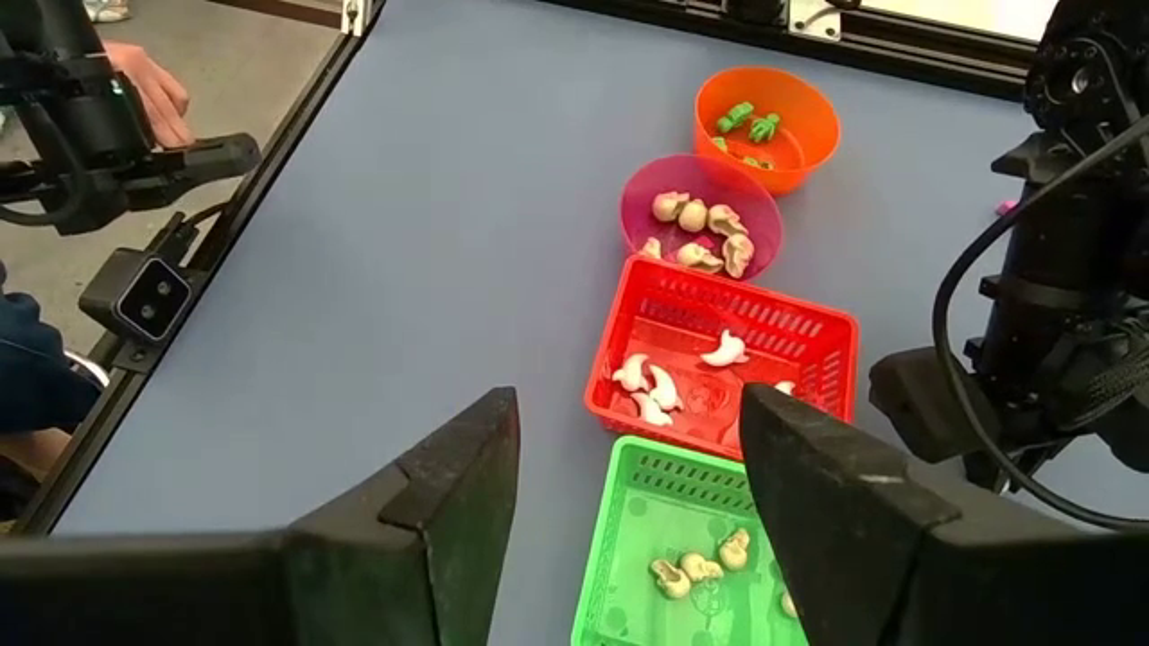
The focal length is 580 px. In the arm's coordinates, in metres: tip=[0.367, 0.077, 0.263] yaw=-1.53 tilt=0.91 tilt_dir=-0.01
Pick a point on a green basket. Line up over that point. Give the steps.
Green basket: at (675, 505)
Going straight down, the gripper lands at: (567, 596)
Gap right in the picture ≈ 0.066 m
Gap up in the picture ≈ 0.051 m
Picture right, in the arm's axes = (cos(yaw), sin(yaw)) = (cos(-1.53), sin(-1.53)) = (0.041, -0.999)
Picture up, in the arm's axes = (-sin(yaw), cos(yaw)) = (0.999, 0.041)
Move = gap right · picture right + gap up · picture up = 0.066 · (0.041, -0.999) + 0.051 · (0.999, 0.041) = (0.054, -0.064) m
Target = tip + move = (0.367, 0.077) + (0.054, -0.064) = (0.421, 0.013) m
Distance to move = √(0.054² + (-0.064)²) = 0.084 m
Already lined up (within 0.02 m)? 0.084 ≥ 0.02, so no
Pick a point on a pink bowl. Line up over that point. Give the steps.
Pink bowl: at (688, 173)
Going straight down, the gripper lands at: (567, 596)
Gap right in the picture ≈ 0.089 m
Gap up in the picture ≈ 0.293 m
Picture right, in the arm's axes = (cos(yaw), sin(yaw)) = (cos(-1.53), sin(-1.53)) = (0.041, -0.999)
Picture up, in the arm's axes = (-sin(yaw), cos(yaw)) = (0.999, 0.041)
Move = gap right · picture right + gap up · picture up = 0.089 · (0.041, -0.999) + 0.293 · (0.999, 0.041) = (0.296, -0.077) m
Target = tip + move = (0.367, 0.077) + (0.296, -0.077) = (0.663, 0.000) m
Distance to move = √(0.296² + (-0.077)²) = 0.306 m
Already lined up (within 0.02 m)? 0.306 ≥ 0.02, so no
